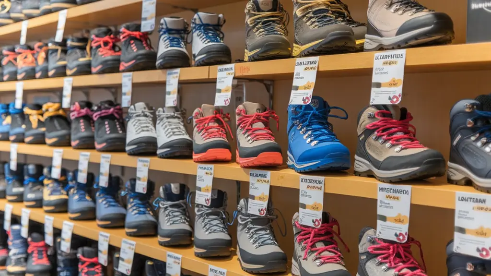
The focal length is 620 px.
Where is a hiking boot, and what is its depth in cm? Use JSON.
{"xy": [393, 147], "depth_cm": 151.2}
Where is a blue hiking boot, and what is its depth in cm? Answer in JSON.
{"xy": [314, 138], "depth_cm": 163.3}
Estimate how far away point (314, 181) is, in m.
1.611
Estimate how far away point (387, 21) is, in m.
1.532
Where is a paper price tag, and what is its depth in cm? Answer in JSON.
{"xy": [393, 212], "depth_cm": 148.0}
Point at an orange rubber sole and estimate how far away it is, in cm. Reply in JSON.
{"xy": [261, 160], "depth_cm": 171.8}
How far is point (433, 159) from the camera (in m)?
1.438
